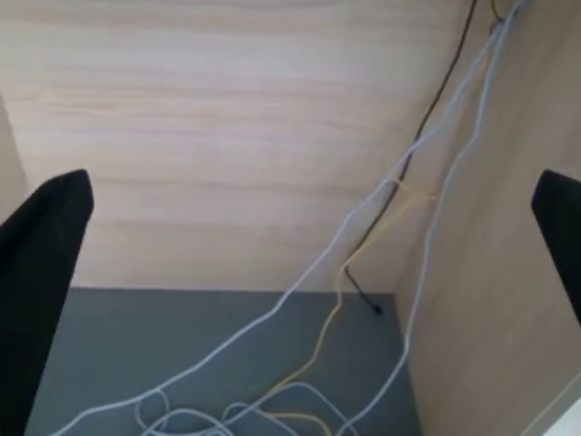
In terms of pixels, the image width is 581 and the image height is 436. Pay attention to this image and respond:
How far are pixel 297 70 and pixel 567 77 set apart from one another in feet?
1.27

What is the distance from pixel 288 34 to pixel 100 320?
733 millimetres

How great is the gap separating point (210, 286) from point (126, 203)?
0.30 m

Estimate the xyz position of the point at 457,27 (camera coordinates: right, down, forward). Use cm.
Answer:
(25.0, -28.4, 87.0)

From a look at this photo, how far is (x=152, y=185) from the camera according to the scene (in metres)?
1.07

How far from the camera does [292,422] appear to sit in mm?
1130

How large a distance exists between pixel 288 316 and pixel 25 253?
3.917 ft

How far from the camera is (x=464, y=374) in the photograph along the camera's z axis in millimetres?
967

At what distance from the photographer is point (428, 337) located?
1128 mm

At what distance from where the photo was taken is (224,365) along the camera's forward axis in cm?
119.1

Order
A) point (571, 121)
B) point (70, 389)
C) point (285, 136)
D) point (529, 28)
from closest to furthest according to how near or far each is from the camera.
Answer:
point (571, 121) → point (529, 28) → point (285, 136) → point (70, 389)

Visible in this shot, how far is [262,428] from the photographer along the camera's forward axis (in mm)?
1120

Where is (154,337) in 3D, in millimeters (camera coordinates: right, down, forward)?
(-283, 252, 1217)

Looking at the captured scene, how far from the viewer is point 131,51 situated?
872 millimetres

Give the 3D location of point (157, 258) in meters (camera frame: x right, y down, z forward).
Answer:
(-0.278, 0.088, 1.225)

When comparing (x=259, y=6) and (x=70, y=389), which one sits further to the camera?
(x=70, y=389)

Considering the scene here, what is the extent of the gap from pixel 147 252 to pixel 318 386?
444mm

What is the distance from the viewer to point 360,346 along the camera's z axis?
124.0 cm

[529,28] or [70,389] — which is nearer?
[529,28]

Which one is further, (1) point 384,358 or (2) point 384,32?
(1) point 384,358

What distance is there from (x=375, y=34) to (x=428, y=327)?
0.56m

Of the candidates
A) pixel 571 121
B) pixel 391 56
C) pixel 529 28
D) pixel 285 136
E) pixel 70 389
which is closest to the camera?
pixel 571 121

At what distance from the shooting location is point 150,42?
0.86 metres
